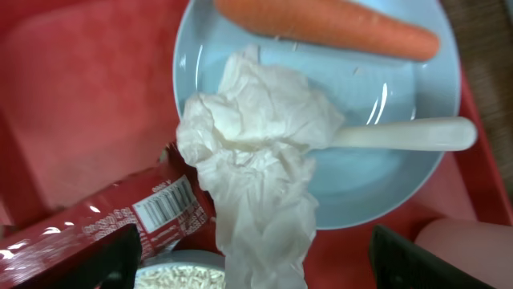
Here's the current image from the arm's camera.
Please report the distance between the fingertips and the white spoon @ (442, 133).
Approximately 140 mm
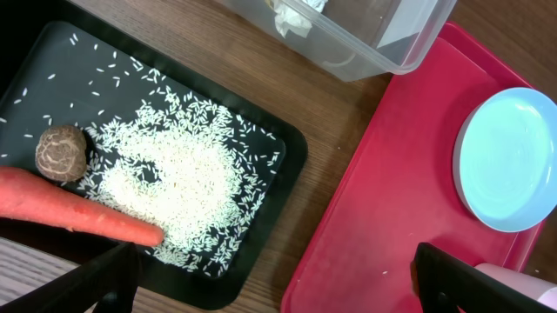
Please report the distance between the fingertips and the black tray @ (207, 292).
Approximately 228 mm
